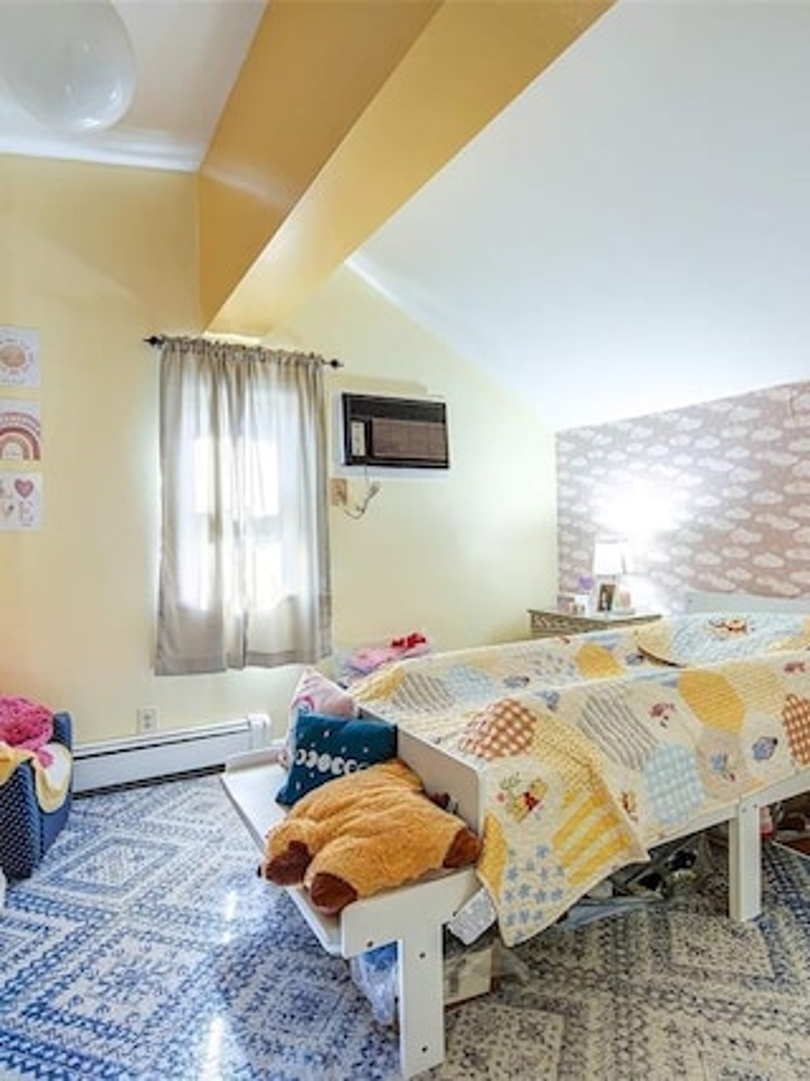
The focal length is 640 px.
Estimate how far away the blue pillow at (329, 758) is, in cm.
180.4
